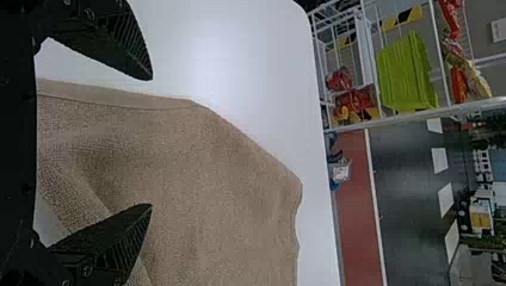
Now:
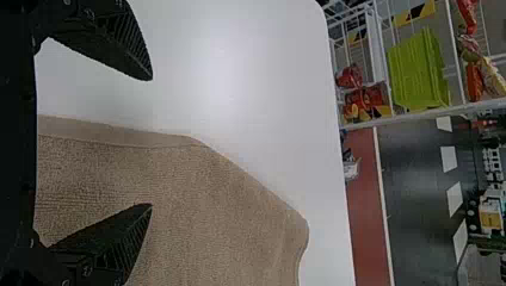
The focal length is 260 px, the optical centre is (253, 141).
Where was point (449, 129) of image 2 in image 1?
[439, 131]
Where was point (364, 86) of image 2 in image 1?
[354, 88]
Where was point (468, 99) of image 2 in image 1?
[453, 101]
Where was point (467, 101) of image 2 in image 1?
[452, 103]
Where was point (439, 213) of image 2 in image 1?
[431, 214]
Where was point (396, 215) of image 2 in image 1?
[388, 216]
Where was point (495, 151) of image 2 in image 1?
[485, 153]
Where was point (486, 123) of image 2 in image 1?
[475, 125]
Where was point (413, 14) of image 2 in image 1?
[400, 19]
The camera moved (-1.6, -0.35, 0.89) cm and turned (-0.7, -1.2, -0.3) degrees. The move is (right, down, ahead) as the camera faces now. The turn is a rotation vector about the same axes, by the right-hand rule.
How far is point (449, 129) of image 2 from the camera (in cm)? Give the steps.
Same point in image 1: (439, 131)
Lens distortion: small
With the camera's turn undone = (439, 131) rotated by (0.7, 1.2, 0.3) degrees = (448, 129)
Disparity in x = 448 − 449 = -1 px, too small to triangulate
Estimated depth ≈ 629.2 cm
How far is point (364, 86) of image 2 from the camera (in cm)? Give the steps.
Same point in image 1: (354, 88)
Lens distortion: small
With the camera's turn undone = (354, 88) rotated by (0.7, 1.2, 0.3) degrees = (361, 85)
Disparity in x = 361 − 364 = -3 px, too small to triangulate
Estimated depth ≈ 143.7 cm
